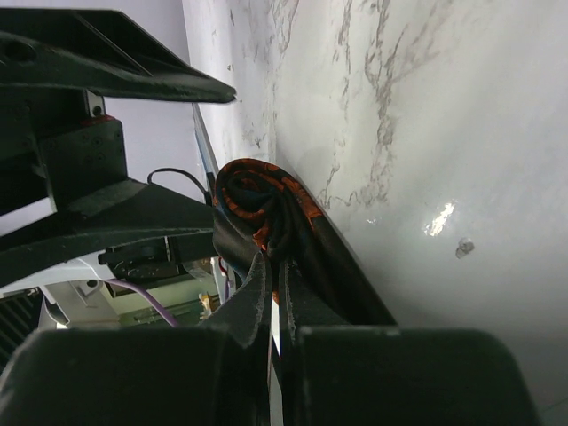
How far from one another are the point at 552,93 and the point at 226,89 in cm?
13.0

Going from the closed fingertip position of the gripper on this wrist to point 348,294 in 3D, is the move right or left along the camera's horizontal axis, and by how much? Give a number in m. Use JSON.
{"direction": "right", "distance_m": 0.023}

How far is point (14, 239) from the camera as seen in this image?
0.538 feet

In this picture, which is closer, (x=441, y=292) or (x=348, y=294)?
(x=441, y=292)

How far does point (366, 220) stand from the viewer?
102 mm

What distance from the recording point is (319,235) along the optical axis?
0.13 meters

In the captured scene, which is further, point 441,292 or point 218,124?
point 218,124

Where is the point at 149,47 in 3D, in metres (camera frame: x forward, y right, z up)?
(0.169, -0.065, 0.082)

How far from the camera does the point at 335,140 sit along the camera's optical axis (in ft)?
0.37

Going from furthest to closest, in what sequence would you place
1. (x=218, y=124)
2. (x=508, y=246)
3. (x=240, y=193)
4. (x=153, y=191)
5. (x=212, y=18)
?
(x=218, y=124) → (x=212, y=18) → (x=153, y=191) → (x=240, y=193) → (x=508, y=246)

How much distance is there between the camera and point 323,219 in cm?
13.0

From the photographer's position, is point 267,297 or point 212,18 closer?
point 267,297

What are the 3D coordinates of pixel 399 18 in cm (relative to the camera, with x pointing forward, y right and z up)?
(7.2, 2.5, 4.1)

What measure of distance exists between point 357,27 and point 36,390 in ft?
0.31

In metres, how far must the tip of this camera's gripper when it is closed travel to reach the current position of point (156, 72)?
0.10

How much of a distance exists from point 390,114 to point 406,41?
0.64 inches

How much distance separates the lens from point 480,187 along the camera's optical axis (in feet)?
0.20

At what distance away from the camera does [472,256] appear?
2.58 inches

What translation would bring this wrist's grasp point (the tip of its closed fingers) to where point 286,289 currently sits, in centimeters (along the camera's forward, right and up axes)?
(-4.7, 0.3, -0.2)

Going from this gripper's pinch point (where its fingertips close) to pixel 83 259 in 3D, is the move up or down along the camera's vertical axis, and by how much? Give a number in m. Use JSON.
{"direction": "down", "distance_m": 0.032}

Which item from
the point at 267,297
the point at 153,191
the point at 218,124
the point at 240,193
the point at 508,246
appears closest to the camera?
the point at 508,246

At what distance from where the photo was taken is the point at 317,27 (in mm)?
109

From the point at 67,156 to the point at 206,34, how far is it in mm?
214

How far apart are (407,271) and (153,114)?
675mm

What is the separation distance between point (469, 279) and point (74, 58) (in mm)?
153

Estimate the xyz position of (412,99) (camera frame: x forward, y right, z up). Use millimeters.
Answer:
(73, 28, 24)

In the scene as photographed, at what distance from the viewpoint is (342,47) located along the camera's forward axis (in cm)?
9.7
